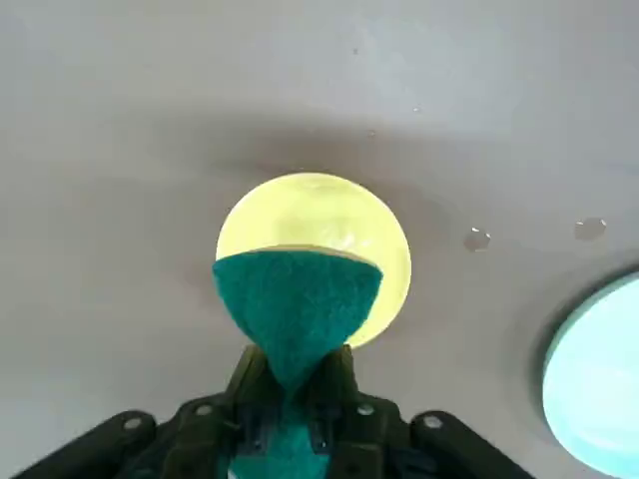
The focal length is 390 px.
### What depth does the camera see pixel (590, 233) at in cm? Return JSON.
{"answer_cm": 25.8}

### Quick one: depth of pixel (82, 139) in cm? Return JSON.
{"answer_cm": 26.7}

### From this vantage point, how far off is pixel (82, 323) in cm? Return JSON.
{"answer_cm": 31.9}

